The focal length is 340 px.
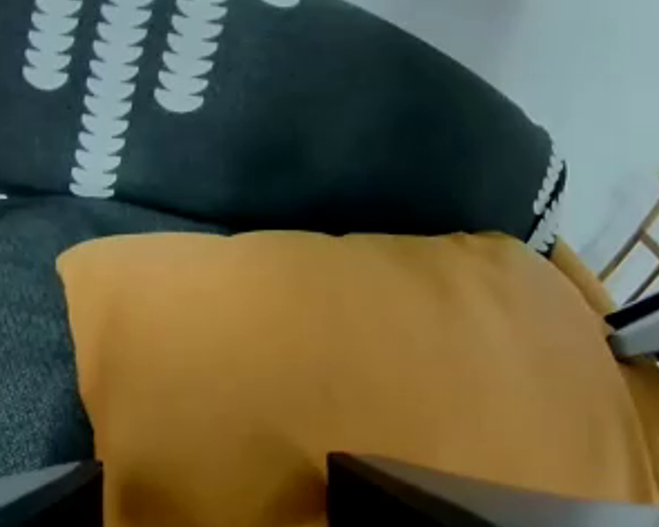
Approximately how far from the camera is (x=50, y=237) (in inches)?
8.51

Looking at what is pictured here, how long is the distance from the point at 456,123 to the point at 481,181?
0.279ft

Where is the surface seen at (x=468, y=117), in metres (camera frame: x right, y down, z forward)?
(0.178, -0.179, 0.422)

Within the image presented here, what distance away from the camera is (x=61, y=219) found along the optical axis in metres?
0.237

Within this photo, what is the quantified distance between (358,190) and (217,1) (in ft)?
0.795

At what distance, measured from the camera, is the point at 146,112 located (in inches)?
10.86

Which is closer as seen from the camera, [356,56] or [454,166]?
[356,56]

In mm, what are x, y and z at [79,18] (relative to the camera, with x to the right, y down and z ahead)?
(-204, -236, 216)

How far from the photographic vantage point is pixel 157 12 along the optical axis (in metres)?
0.245

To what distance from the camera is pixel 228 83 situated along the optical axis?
11.69 inches

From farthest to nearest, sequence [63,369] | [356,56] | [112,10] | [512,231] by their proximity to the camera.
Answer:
[512,231] → [356,56] → [112,10] → [63,369]

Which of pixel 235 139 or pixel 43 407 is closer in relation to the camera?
pixel 43 407

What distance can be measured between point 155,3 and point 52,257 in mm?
251

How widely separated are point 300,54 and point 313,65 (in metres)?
0.017

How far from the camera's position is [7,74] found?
202mm

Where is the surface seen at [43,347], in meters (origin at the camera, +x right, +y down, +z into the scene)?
(-0.179, 0.053, 0.158)

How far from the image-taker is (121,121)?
10.59 inches

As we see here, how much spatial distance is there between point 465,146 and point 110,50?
0.408m

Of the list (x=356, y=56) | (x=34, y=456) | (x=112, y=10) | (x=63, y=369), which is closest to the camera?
(x=34, y=456)

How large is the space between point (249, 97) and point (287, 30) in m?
0.077

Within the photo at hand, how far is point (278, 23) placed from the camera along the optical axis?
0.967 feet

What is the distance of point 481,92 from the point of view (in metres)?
0.434
